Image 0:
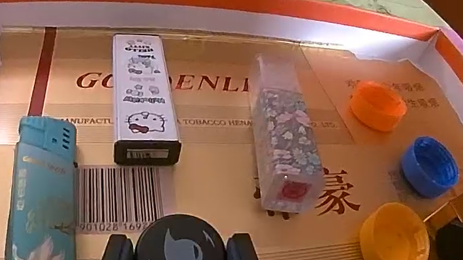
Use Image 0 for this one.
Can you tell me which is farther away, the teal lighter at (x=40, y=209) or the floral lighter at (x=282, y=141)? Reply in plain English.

Of the teal lighter at (x=40, y=209) and the floral lighter at (x=282, y=141), the one with the larger depth is the floral lighter.

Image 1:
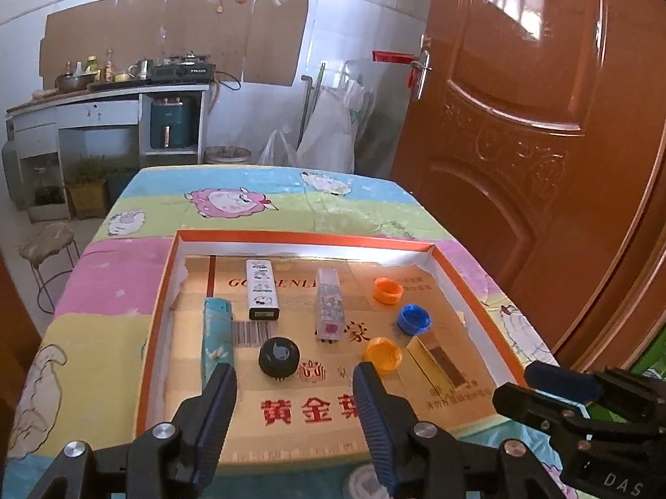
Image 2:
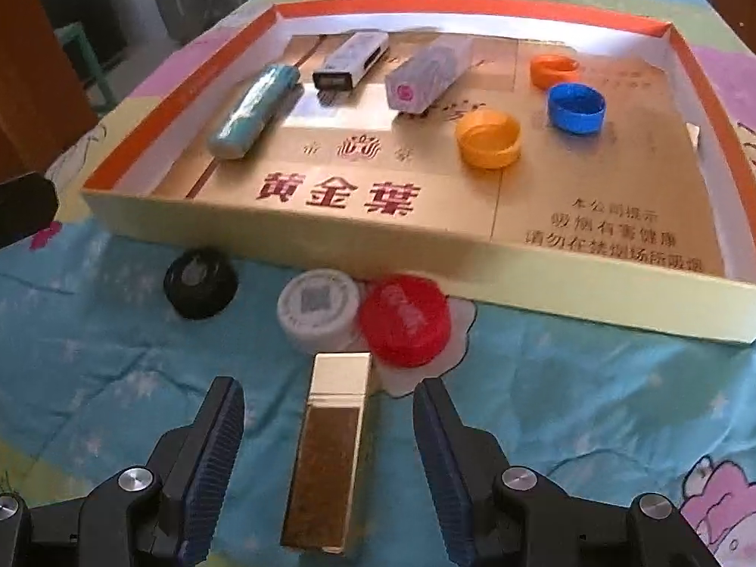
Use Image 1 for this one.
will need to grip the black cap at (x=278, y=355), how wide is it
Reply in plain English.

A gripper closing on the black cap at (x=278, y=355) needs an opening of about 2.9 centimeters.

